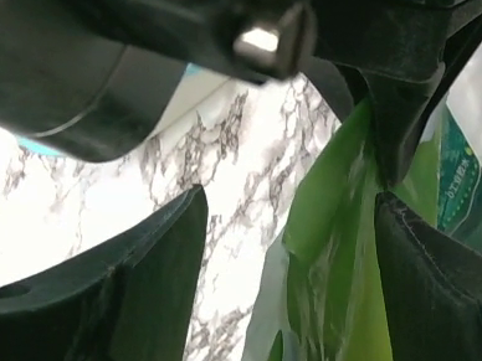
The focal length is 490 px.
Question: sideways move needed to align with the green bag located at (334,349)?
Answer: 1.3 cm right

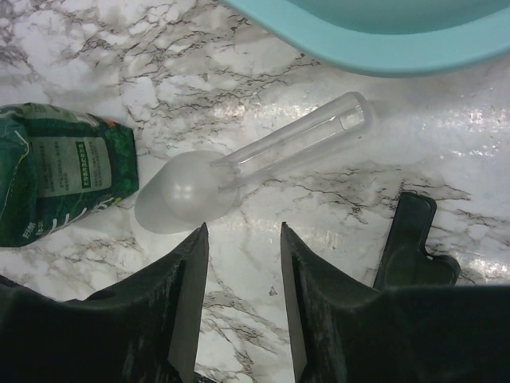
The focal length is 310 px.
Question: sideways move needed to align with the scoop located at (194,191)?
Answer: 4.1 cm left

